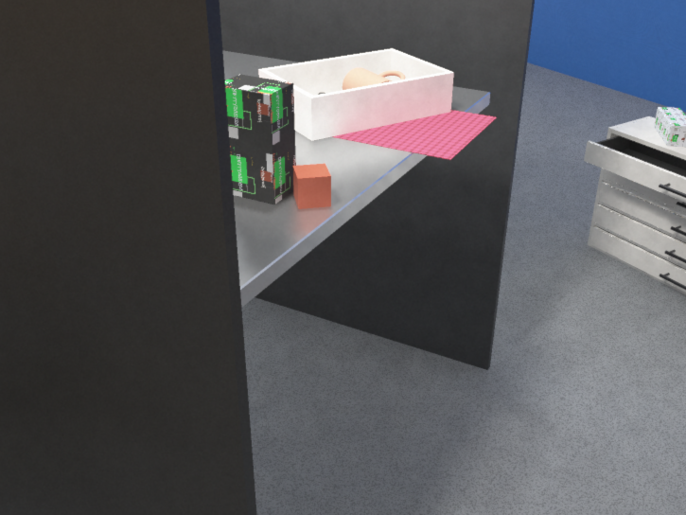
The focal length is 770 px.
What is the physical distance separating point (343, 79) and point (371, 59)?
74mm

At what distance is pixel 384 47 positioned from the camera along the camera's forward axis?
1.86m

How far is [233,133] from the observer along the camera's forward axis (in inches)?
42.46

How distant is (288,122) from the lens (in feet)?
3.55

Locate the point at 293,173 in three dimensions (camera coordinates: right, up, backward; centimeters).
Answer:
(-7.0, 12.0, -110.5)

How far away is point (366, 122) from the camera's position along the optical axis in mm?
1365

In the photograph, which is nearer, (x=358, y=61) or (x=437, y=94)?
(x=437, y=94)

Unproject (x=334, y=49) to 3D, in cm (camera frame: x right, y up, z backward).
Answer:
(-2.1, 51.7, -192.4)

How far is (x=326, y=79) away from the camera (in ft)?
4.95

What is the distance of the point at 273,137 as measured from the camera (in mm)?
1056

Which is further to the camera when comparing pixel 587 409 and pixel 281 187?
pixel 587 409

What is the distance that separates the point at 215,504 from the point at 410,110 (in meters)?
0.76

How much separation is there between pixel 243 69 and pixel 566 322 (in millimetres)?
1249

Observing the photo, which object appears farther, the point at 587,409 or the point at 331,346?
the point at 331,346

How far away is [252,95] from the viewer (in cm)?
103.5

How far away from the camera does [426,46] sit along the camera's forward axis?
1.80 metres

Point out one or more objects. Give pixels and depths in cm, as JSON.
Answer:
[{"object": "block", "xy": [312, 186], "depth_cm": 107.6}, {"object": "box", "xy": [261, 137], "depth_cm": 105.9}]

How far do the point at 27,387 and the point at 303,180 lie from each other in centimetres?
53.6
